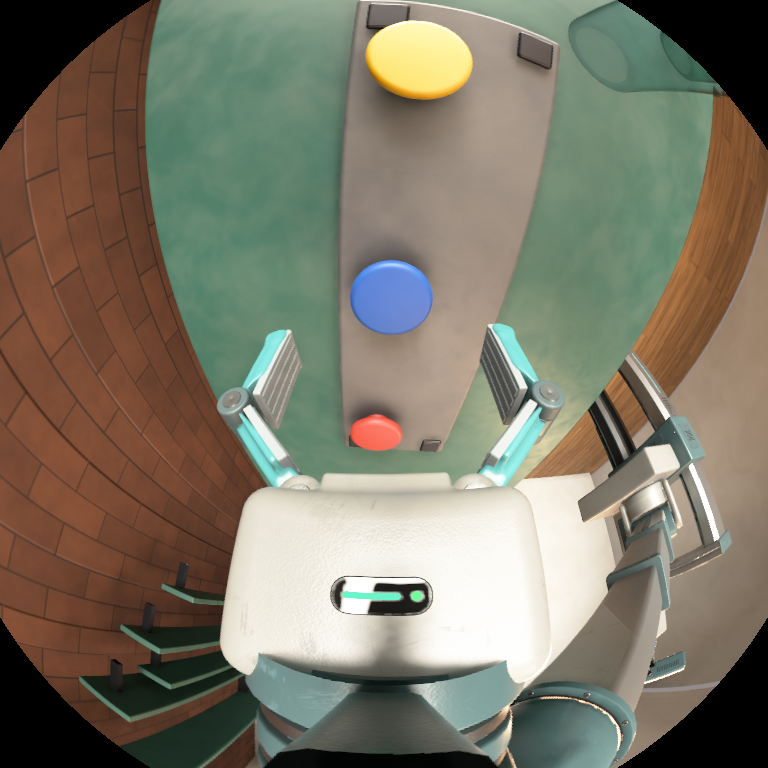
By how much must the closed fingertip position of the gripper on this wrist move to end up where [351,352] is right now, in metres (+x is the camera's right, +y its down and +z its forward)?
(-0.031, -0.007, 0.098)

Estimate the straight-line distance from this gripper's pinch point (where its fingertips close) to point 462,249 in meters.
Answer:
0.093

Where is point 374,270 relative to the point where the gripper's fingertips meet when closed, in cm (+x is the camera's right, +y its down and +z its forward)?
(-0.9, -5.0, 2.3)

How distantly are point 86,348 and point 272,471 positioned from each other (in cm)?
82.1

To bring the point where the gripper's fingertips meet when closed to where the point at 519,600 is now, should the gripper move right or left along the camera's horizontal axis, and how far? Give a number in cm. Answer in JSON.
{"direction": "right", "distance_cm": 2.3}

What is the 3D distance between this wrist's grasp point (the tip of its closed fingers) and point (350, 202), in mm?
98

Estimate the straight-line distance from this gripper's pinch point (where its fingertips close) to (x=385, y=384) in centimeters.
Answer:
12.7

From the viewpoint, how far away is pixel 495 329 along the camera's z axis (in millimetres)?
118

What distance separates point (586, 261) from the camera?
0.163m

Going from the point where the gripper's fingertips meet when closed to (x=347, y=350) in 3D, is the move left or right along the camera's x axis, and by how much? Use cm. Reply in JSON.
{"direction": "left", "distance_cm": 3.4}

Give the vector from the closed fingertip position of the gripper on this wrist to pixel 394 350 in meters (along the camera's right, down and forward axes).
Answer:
(0.006, -0.008, 0.095)

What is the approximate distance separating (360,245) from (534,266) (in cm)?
13.3

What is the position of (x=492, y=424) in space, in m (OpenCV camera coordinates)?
(0.135, 0.050, 0.317)

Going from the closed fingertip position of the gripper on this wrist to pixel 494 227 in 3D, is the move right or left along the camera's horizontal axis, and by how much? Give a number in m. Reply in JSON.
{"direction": "right", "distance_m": 0.072}

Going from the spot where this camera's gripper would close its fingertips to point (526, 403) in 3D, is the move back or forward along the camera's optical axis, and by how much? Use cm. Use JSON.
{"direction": "back", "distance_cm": 4.5}

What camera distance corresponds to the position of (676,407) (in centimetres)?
152.5

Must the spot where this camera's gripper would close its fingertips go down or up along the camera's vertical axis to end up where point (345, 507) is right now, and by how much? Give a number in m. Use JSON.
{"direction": "down", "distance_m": 0.047}

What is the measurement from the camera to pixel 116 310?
0.491 m

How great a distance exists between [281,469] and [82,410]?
0.825 meters

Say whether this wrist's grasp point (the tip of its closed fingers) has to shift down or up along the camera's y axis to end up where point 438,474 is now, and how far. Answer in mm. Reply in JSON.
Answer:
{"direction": "down", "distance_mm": 43}
